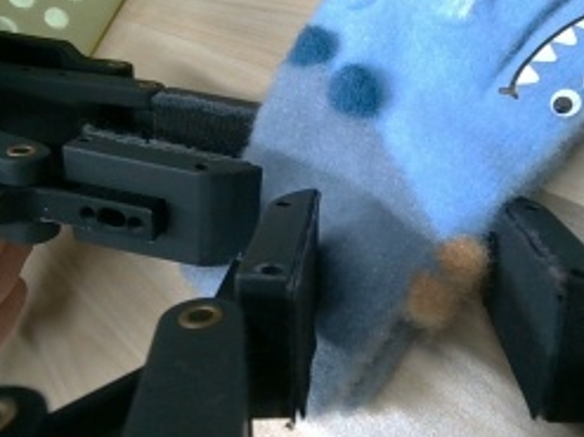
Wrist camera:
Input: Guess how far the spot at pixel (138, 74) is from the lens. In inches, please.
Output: 9.0
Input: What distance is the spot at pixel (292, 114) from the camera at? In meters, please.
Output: 0.128
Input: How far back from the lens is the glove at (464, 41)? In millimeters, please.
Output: 111
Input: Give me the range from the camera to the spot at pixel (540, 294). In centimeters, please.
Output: 6.9
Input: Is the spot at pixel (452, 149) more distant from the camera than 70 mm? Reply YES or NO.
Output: YES.
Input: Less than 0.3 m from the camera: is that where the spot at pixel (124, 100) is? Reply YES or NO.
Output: YES.
